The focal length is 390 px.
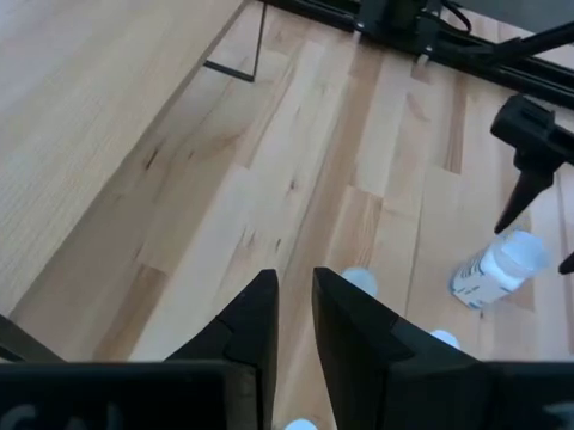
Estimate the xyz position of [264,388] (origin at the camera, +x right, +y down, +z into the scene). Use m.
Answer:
(-0.004, 0.030, 0.066)

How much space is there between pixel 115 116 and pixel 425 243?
0.334 meters

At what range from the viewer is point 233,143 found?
450 mm

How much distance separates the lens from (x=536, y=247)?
34.9cm

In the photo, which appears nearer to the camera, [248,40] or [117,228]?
[117,228]

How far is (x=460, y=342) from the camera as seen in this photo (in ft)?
1.242

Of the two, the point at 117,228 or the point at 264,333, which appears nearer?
the point at 264,333

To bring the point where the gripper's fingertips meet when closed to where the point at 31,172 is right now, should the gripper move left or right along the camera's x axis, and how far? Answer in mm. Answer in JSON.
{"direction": "left", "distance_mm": 151}

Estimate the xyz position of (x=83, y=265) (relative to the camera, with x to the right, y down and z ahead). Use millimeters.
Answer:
(-187, 47, 340)

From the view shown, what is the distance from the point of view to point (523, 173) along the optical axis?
303 mm

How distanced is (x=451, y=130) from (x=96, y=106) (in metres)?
0.454

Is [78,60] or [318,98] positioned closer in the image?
[78,60]

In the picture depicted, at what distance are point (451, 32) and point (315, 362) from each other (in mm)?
558

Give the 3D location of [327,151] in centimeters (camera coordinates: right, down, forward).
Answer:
(4.7, -7.7, 47.4)

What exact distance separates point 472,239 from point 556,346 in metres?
0.128

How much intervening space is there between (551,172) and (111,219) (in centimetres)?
37.4

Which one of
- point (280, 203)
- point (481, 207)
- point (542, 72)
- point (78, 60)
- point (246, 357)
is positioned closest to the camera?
point (246, 357)

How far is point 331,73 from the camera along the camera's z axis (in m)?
0.556

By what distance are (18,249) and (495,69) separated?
2.168 ft

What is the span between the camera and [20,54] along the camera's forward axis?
0.260 m

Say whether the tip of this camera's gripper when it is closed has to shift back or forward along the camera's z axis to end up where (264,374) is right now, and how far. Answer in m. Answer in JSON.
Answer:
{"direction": "back", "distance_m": 0.045}

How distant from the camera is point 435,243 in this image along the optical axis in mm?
434

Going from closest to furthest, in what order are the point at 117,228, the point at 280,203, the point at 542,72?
the point at 117,228 → the point at 280,203 → the point at 542,72

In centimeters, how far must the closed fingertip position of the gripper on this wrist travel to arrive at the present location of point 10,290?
15.5

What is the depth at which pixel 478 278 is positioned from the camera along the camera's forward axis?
1.213 ft

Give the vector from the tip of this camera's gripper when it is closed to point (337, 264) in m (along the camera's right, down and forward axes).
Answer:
(0.048, 0.030, 0.285)

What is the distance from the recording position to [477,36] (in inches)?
25.06
